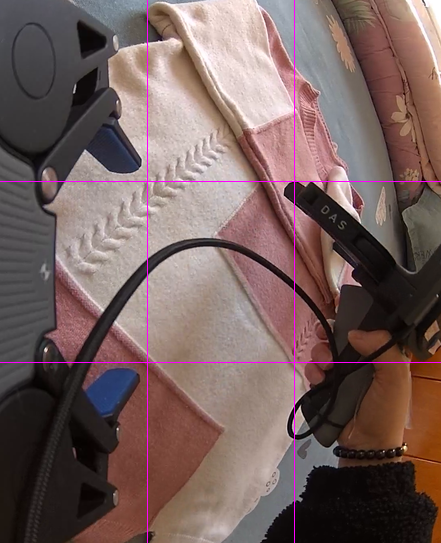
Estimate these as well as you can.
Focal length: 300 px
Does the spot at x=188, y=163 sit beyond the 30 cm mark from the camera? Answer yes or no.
No
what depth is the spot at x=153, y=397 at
19 cm
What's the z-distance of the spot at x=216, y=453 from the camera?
24 cm
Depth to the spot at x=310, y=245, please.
32 cm
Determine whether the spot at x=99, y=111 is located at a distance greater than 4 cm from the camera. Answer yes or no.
Yes
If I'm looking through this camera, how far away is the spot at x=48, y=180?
6 cm
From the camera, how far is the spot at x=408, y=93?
61 cm
